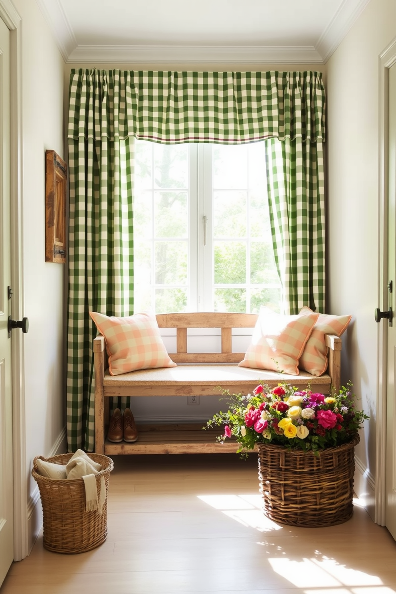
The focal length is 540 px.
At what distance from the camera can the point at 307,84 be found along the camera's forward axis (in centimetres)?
352

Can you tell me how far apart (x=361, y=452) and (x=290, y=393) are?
58 centimetres

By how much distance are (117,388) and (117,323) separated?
408 millimetres

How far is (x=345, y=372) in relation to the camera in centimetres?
321

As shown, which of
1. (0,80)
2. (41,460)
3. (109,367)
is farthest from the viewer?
(109,367)

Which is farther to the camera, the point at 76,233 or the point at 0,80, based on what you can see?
the point at 76,233

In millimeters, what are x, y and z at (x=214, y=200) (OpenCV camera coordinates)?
(112, -670, 3732)

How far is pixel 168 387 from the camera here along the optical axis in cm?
306

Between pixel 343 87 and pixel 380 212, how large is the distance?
1.05m

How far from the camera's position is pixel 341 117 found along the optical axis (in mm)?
3225

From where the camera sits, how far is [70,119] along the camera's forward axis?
3.40 m

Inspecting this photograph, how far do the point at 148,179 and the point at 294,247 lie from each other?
43.7 inches

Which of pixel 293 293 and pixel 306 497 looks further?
pixel 293 293

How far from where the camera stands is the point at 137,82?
3.49 m

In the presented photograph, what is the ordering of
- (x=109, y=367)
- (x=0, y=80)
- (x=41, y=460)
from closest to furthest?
(x=0, y=80) < (x=41, y=460) < (x=109, y=367)

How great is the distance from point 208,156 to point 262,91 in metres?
0.54

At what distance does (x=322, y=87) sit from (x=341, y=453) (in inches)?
91.9

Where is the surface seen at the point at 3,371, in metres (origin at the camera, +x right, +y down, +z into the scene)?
(-0.75, 0.29, 2.07)

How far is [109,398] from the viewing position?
365 cm

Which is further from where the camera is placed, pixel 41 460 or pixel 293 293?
pixel 293 293

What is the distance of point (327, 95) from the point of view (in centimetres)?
354

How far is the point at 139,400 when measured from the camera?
3.72 metres

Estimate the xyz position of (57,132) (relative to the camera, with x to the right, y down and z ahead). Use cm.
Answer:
(-85, -100, 326)
